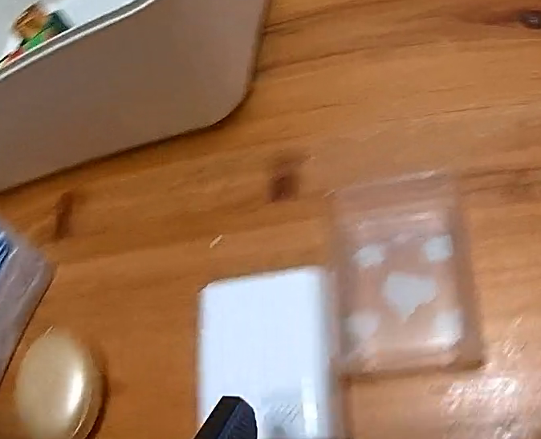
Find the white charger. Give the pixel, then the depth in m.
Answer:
[267, 353], 0.144 m

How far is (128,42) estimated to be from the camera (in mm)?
179

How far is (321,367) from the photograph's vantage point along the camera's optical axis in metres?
0.137

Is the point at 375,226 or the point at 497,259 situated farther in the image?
the point at 375,226

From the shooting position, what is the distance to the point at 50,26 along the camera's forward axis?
338mm

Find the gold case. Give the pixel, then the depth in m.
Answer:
[54, 390], 0.186 m

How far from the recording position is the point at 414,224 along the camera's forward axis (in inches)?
6.75

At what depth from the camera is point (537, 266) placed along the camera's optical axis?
0.146 meters

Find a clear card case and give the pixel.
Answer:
[407, 281]

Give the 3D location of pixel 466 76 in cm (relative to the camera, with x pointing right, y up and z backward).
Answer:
(8.0, 6.3, -19.4)

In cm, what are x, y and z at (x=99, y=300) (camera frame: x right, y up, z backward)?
(-8.0, -3.4, -21.6)

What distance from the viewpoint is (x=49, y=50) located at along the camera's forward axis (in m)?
0.180

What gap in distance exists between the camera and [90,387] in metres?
0.187

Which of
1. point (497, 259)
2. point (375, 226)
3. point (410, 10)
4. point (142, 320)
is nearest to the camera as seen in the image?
point (497, 259)

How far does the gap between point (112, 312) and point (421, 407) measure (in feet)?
0.449

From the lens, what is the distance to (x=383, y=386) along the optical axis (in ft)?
0.492

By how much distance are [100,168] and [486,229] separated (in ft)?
0.645

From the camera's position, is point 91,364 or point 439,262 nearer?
point 439,262

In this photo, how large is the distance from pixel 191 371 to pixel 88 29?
0.134 meters

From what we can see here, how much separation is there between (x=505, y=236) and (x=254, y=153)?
0.366 ft
